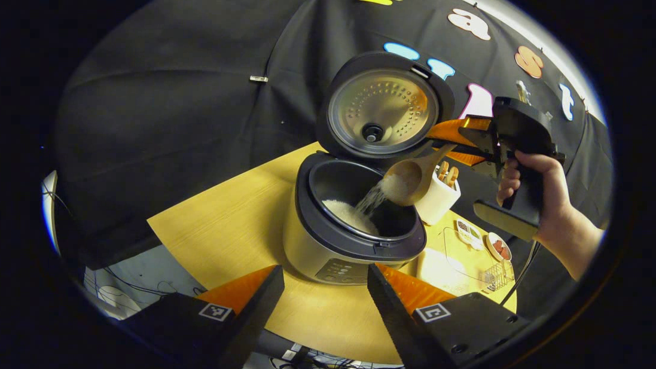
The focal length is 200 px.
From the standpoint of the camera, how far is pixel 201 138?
2.110 feet

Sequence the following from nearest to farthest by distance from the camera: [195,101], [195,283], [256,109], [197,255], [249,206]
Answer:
[195,283]
[197,255]
[249,206]
[195,101]
[256,109]

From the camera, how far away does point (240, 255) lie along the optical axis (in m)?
0.283

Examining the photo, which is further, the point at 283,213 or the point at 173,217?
the point at 283,213

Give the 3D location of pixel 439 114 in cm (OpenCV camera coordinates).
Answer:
(20.4, -14.4, 28.5)

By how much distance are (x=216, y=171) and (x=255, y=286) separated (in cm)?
89.4

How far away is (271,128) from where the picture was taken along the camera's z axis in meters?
0.878

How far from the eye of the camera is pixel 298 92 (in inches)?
30.85

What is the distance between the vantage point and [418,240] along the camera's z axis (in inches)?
10.33

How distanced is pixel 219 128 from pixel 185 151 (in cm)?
19.5

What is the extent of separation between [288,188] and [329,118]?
0.246m

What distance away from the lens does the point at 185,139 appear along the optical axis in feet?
1.861

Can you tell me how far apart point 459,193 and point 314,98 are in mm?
734

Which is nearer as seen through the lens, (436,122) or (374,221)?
(436,122)

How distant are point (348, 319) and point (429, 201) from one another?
1.502ft

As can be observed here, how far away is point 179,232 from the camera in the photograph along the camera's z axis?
259 mm

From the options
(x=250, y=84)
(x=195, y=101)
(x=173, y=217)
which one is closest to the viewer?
(x=173, y=217)

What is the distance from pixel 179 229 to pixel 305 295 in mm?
261

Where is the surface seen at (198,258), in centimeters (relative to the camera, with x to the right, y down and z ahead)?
(-21.3, 14.0, 24.1)

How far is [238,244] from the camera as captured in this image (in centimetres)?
30.0

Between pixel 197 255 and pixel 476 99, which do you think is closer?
pixel 197 255

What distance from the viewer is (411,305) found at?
0.253 ft

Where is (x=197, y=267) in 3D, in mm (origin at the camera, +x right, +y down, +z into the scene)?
(-209, 152, 227)
